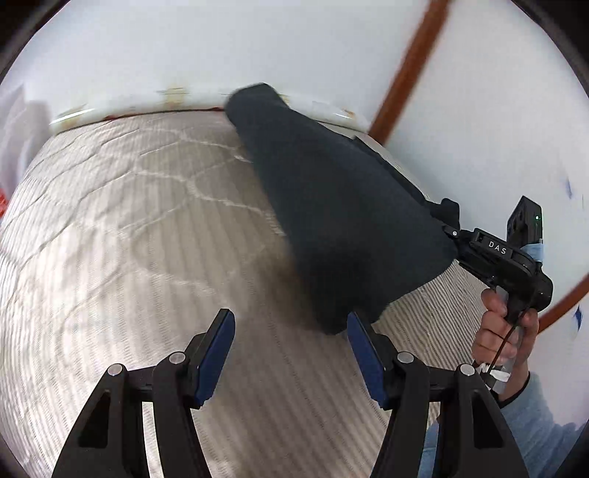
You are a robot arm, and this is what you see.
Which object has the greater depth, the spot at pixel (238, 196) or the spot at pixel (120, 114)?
When the spot at pixel (238, 196) and the spot at pixel (120, 114) are compared by camera distance, the farther is the spot at pixel (120, 114).
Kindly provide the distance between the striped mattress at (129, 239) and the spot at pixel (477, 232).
A straight line from the striped mattress at (129, 239) to the spot at pixel (477, 232) would be 13.8 inches long.
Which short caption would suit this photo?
Two grippers handle a dark piece of fabric on a pale striped surface.
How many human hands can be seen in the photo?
One hand
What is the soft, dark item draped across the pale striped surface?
A piece of dark clothing or cloth
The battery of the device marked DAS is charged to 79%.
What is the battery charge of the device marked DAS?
Its battery is charged to 79%.
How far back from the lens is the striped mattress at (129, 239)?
In camera coordinates, the striped mattress at (129, 239) has a depth of 6.6 inches.
